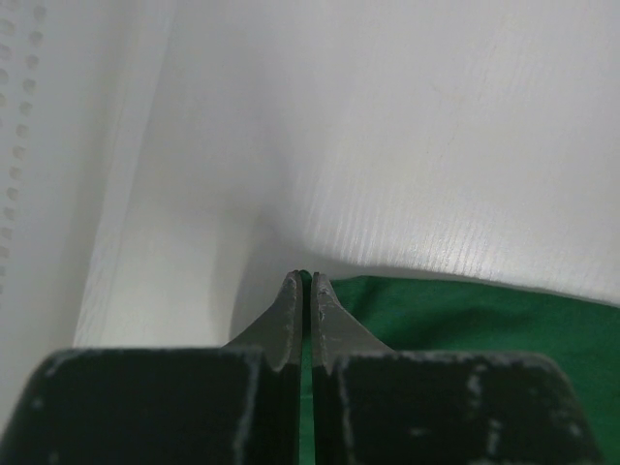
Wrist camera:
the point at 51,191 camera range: 6 in
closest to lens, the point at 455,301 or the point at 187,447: the point at 187,447
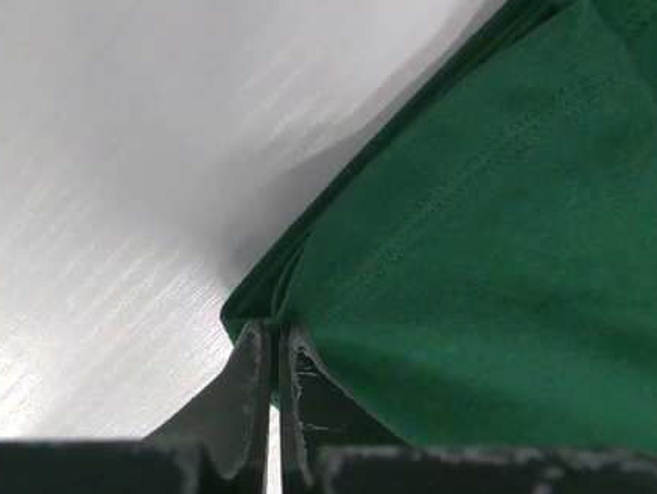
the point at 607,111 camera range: 6 in
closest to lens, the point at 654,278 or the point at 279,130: the point at 279,130
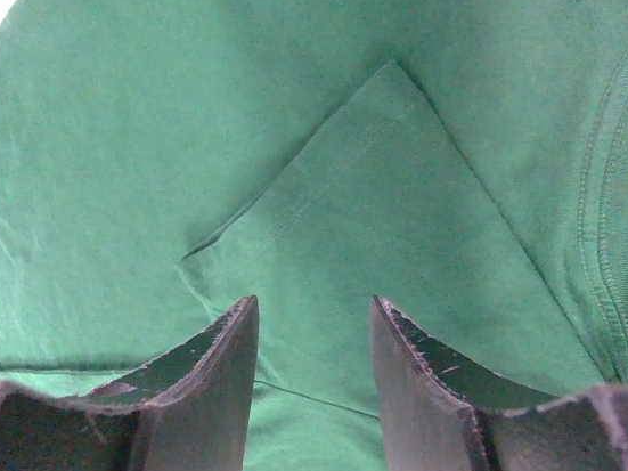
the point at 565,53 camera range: 7 in
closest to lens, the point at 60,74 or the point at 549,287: the point at 549,287
